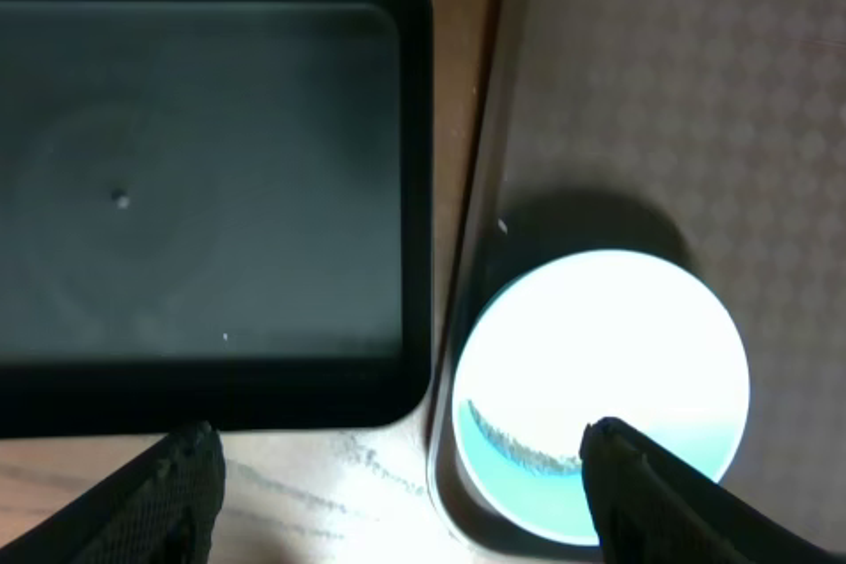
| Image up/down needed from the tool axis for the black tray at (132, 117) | Up. |
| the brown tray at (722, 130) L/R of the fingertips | Right. |
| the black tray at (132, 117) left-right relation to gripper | Left. |
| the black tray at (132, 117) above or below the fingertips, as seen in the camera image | Above. |
